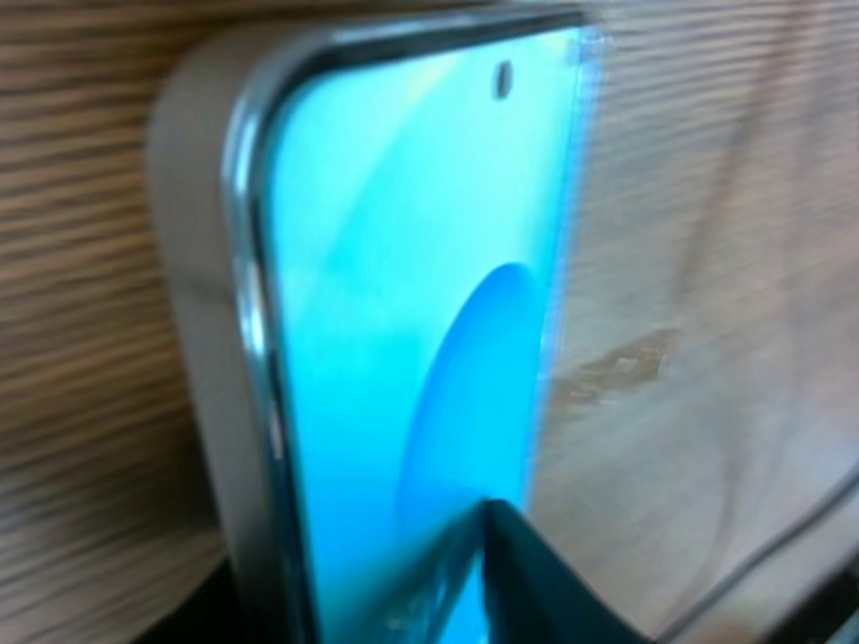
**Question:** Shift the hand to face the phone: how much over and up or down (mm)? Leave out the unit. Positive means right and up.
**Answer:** (-3, 53)

